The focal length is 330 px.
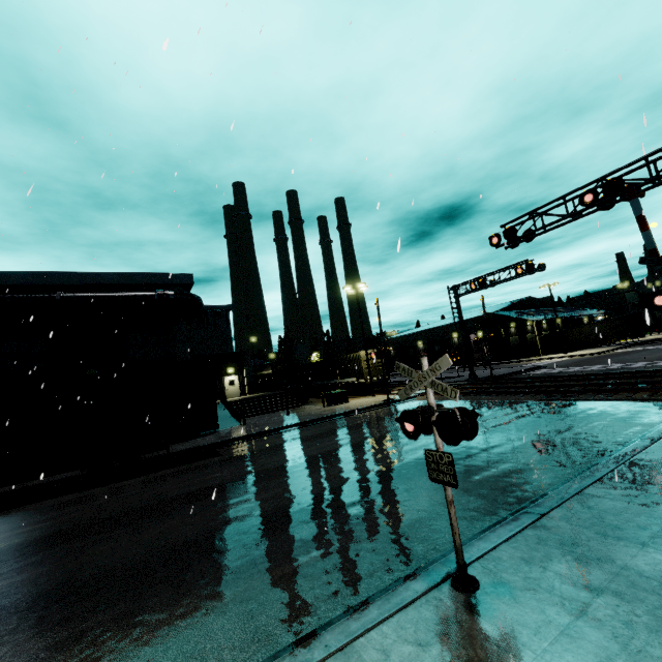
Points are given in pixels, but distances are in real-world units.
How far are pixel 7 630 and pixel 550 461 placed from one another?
11046 millimetres

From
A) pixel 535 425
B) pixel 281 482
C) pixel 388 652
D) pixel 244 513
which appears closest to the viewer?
pixel 388 652

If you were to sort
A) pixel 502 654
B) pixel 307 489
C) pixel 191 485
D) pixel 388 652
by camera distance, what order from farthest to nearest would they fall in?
1. pixel 191 485
2. pixel 307 489
3. pixel 388 652
4. pixel 502 654

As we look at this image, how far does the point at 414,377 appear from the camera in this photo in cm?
449

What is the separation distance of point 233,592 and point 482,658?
12.0 ft

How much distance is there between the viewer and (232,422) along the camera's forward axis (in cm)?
2430

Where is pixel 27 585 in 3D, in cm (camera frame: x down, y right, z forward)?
(482, -574, 626)

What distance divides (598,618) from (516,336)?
198 feet

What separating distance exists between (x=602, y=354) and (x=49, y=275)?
52538 mm

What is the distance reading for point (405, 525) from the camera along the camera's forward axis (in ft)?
20.6

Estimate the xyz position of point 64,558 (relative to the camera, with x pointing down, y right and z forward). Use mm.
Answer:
(4938, -5793, 7199)

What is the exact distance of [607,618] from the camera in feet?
10.9

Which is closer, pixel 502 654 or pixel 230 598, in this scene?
pixel 502 654

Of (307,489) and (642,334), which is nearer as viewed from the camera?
(307,489)

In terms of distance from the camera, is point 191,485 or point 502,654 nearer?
point 502,654

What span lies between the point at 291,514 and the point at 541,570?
202 inches

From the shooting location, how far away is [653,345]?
39.8 meters

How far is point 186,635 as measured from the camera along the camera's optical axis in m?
4.34

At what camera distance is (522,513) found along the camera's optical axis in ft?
18.1

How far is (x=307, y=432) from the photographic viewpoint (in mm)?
17750

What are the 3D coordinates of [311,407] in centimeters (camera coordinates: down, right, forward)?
(660, -166, 2872)

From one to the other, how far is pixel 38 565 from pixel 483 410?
1674 centimetres

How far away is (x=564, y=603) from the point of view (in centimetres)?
358
